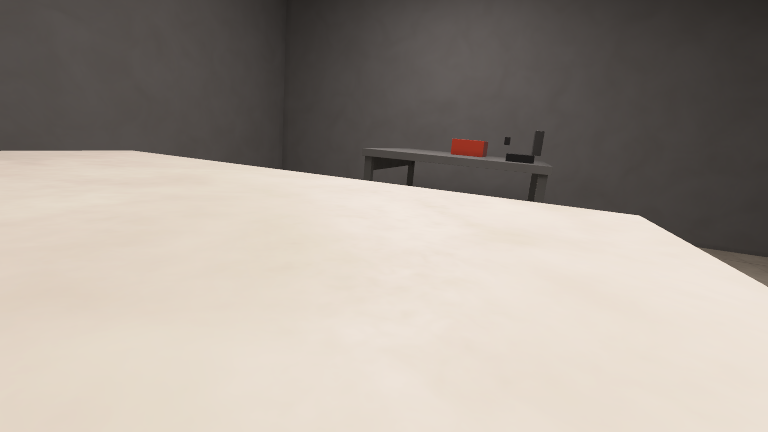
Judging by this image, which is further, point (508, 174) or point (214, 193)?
point (508, 174)

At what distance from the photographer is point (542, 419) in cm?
19.1

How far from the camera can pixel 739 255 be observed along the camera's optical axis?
384.4cm

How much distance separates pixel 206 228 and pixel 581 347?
17.20 inches

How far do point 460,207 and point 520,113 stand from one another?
13.444 feet

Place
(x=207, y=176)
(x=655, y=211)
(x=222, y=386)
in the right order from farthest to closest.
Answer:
1. (x=655, y=211)
2. (x=207, y=176)
3. (x=222, y=386)

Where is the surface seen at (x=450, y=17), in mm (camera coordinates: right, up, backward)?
(811, 2420, -4535)

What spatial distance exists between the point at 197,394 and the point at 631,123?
194.02 inches

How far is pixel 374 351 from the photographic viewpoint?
0.239 m

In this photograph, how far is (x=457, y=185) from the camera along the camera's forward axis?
4841 mm

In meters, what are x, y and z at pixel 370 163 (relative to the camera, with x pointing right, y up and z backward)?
(-0.109, 0.425, -3.014)

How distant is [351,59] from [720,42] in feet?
13.284

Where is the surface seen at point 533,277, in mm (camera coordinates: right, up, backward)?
(163, -67, -404)

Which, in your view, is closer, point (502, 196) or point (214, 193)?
point (214, 193)

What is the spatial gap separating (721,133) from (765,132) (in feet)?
1.156

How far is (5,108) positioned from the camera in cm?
258.6

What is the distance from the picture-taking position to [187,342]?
0.758 ft

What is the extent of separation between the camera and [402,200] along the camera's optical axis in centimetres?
83.8

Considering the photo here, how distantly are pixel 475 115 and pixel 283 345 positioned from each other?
15.546 ft

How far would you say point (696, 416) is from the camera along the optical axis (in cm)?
20.4

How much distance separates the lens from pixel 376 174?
5.200 m

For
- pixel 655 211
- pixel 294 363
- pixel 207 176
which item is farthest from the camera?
pixel 655 211

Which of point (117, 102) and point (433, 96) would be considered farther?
point (433, 96)
